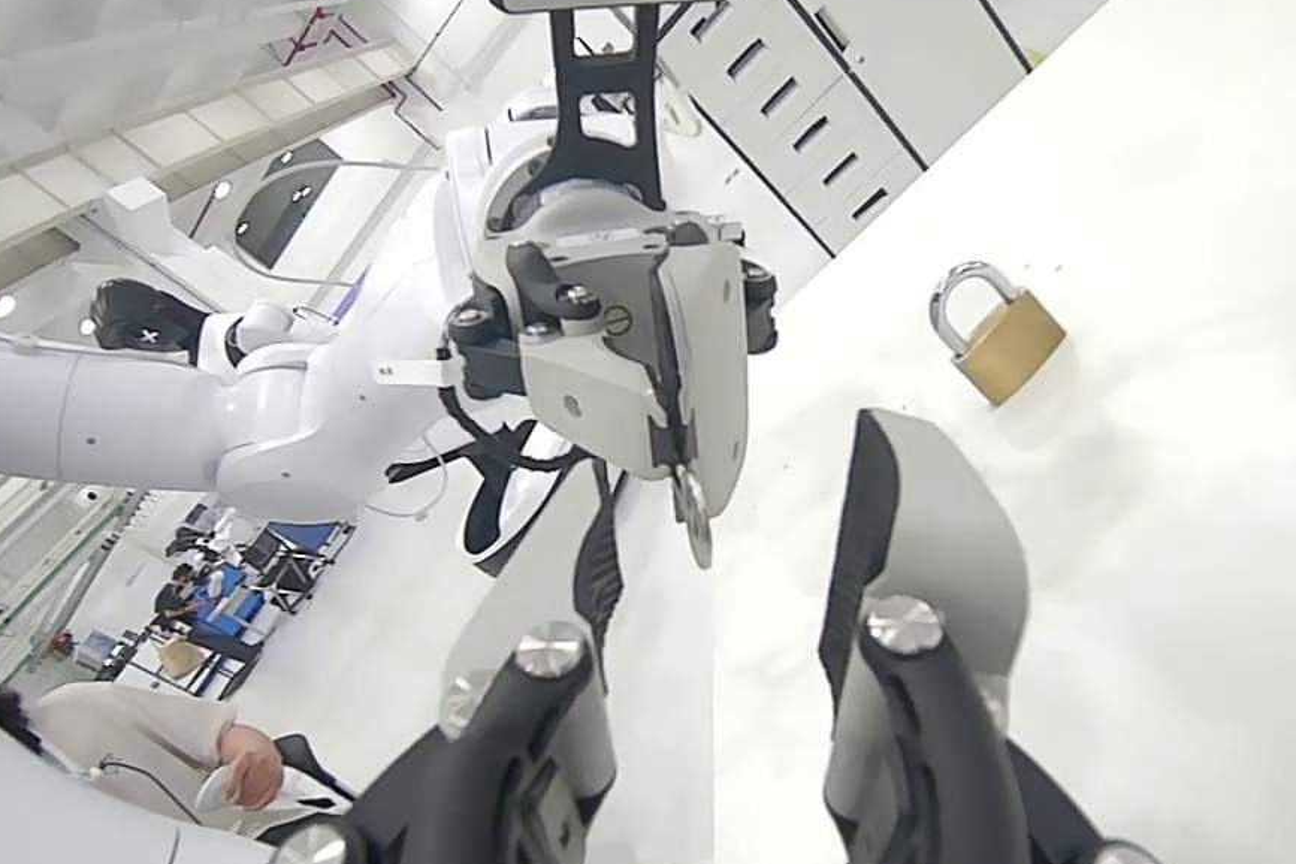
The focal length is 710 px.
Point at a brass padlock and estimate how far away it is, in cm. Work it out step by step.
Location: (1017, 337)
Endpoints: (955, 360), (1025, 290)
Span in the image = sqrt((1025 - 955)**2 + (360 - 290)**2) = 99 px
True span ~ 4.1 cm
Distance from the camera = focal length * true span / span in the image = 710 * 4.1 / 99 = 29.4 cm
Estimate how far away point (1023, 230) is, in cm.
38.5
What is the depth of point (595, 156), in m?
0.243
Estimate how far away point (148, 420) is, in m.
0.443
